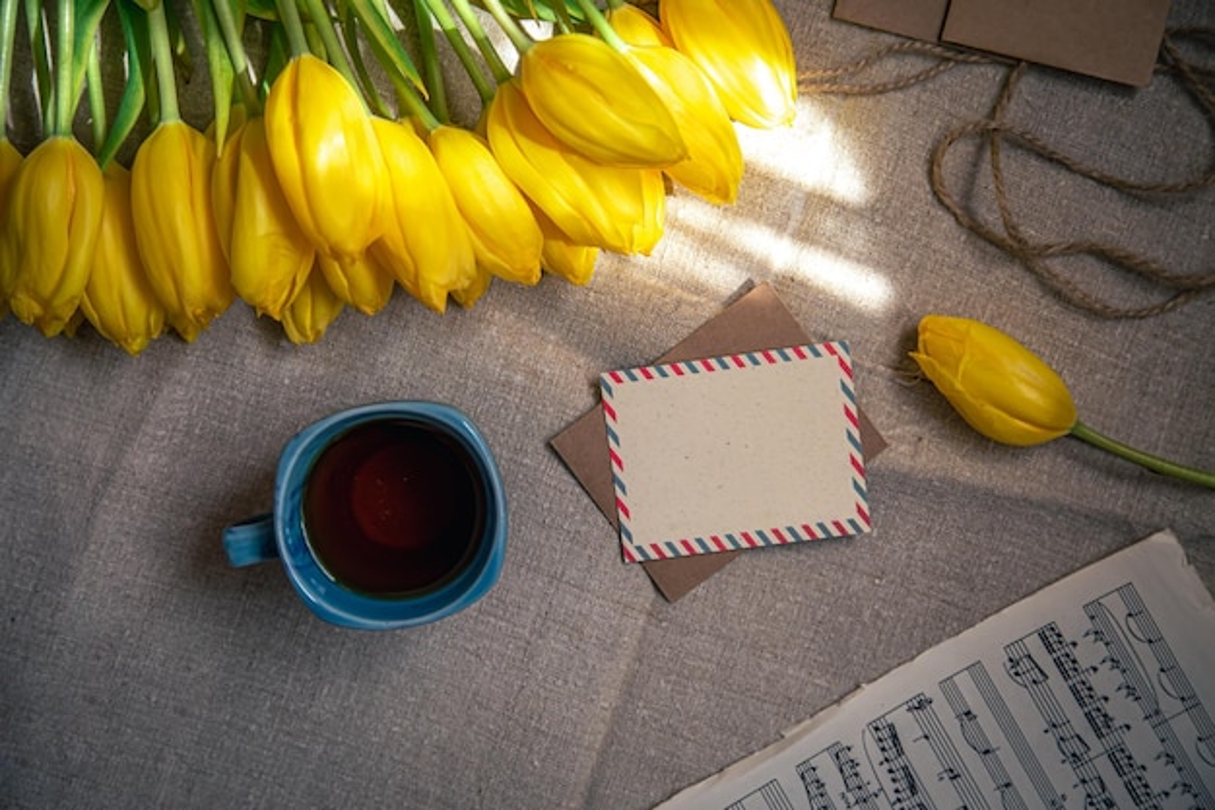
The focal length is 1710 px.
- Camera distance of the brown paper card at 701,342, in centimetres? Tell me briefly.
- The brown paper card at 701,342 is at a depth of 70cm.
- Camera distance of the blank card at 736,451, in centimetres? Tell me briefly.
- The blank card at 736,451 is at a depth of 70cm.
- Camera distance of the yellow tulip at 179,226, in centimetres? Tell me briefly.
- The yellow tulip at 179,226 is at a depth of 60cm.
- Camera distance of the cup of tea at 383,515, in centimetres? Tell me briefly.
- The cup of tea at 383,515 is at a depth of 67cm.
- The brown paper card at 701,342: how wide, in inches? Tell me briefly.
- To grasp the brown paper card at 701,342, the gripper must open about 4in.
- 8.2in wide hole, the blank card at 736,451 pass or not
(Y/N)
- Y
